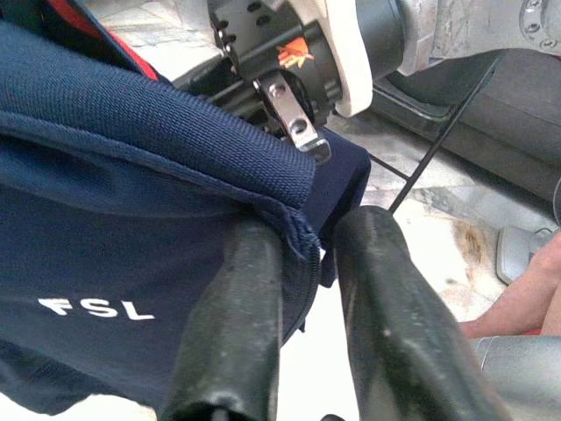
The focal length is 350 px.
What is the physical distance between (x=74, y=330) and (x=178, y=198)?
153 millimetres

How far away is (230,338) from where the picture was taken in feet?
0.198

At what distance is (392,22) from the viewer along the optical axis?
5.40 inches

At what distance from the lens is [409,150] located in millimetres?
1149

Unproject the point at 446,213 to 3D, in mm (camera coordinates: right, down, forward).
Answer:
(485, 1, 1032)

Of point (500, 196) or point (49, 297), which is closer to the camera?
point (49, 297)

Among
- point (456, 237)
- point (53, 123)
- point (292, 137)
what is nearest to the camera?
point (53, 123)

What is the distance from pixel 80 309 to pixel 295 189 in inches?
5.66

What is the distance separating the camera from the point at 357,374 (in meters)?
0.067

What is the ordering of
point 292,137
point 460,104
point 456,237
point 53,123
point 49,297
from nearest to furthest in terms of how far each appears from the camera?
point 53,123, point 292,137, point 49,297, point 460,104, point 456,237

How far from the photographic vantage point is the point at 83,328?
0.193 meters

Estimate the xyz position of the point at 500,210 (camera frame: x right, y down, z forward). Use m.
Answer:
(0.678, -0.010, 1.085)

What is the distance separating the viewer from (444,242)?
0.978 m

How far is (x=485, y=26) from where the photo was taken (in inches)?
5.56

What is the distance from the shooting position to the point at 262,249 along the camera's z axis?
0.252 feet

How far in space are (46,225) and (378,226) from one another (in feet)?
0.360

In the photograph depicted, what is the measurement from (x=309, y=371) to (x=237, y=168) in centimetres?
76.1

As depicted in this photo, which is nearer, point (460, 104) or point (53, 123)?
point (53, 123)

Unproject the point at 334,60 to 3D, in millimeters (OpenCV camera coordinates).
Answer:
(19, -54, 125)

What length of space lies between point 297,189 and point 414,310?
40mm

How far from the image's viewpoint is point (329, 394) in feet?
2.415

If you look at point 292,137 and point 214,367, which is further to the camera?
point 292,137

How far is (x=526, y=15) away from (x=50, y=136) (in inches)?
6.57
